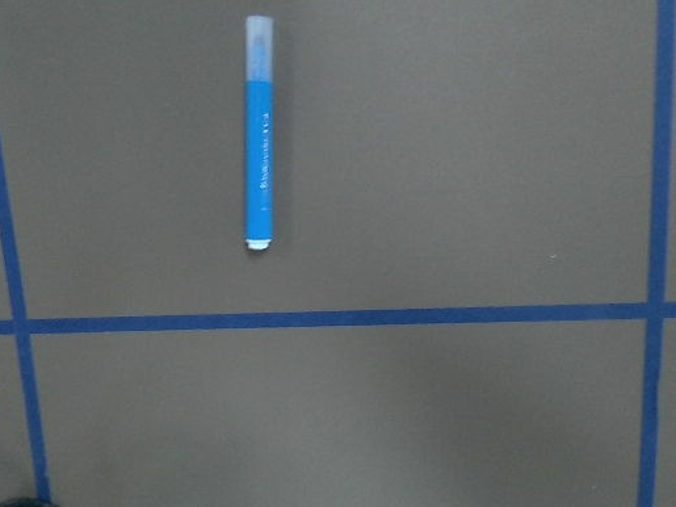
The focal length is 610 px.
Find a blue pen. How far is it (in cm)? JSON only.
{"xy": [259, 26], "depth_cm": 34.3}
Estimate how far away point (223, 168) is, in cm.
36.7
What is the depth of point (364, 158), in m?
0.359
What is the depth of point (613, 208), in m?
0.351
